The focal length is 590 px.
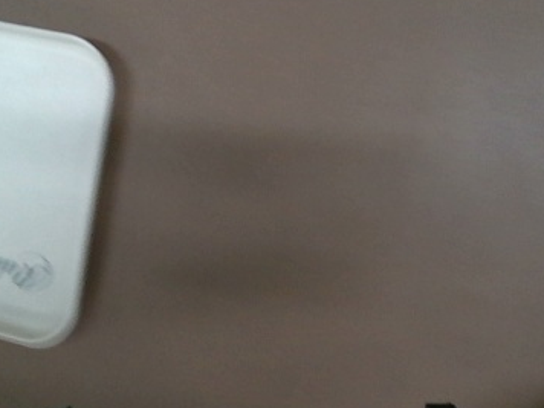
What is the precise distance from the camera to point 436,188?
37.1 centimetres

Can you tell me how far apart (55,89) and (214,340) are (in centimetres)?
20.4

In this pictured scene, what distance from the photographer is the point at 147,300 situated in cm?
41.6

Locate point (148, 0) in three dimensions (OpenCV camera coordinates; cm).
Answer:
(-8.1, -13.5, 39.3)

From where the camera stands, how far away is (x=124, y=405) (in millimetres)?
428

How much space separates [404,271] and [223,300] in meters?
0.123

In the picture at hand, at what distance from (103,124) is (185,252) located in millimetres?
103

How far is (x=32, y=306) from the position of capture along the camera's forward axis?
42.8cm

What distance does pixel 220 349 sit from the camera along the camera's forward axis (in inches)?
16.13

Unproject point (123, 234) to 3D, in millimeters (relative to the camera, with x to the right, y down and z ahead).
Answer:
(-103, 21, 414)

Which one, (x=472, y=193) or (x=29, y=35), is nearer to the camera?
(x=472, y=193)

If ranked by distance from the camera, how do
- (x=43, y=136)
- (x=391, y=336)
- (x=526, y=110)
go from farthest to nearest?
(x=43, y=136), (x=391, y=336), (x=526, y=110)

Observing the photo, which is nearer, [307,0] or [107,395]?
[307,0]

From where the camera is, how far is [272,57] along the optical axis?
1.251ft

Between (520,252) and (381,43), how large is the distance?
15.7 cm

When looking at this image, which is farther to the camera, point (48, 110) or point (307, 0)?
point (48, 110)

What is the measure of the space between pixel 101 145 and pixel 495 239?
0.875 ft

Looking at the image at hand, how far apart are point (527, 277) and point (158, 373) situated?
0.258m

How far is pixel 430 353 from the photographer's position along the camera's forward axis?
1.255 feet

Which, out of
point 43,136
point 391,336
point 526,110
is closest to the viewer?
point 526,110

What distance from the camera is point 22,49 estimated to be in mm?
409

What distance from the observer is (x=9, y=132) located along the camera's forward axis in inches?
16.42

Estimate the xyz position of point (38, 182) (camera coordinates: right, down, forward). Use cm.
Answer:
(-16.3, -1.5, 41.7)
